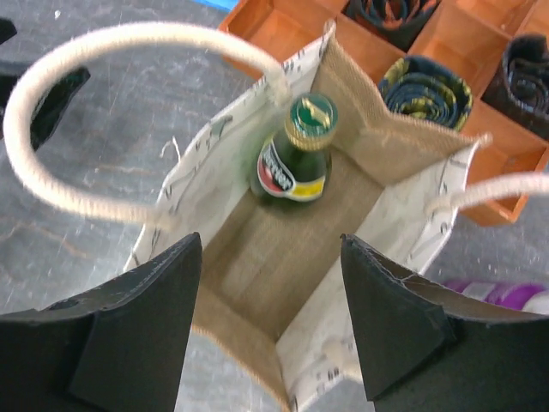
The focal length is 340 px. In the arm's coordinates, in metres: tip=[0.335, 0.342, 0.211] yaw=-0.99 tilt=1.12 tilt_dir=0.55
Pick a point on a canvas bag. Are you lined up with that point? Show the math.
Canvas bag: at (271, 304)
Spot straight below the gripper: (261, 267)
Offset right in the image ≈ 0.011 m
Offset up in the image ≈ -0.037 m
Image right, in the arm's axes = (cos(yaw), sin(yaw)) = (cos(-0.99), sin(-0.99)) = (0.549, -0.836)
Image up, in the arm's axes = (-sin(yaw), cos(yaw)) = (0.836, 0.549)
Move = offset right · image right + offset up · image up = 0.011 · (0.549, -0.836) + (-0.037) · (0.836, 0.549) = (-0.025, -0.030) m
Target = tip + move = (0.335, 0.342) + (-0.025, -0.030) = (0.310, 0.312) m
Distance to move = √((-0.025)² + (-0.030)²) = 0.039 m
Lined up (within 0.02 m)? 0.039 ≥ 0.02, so no
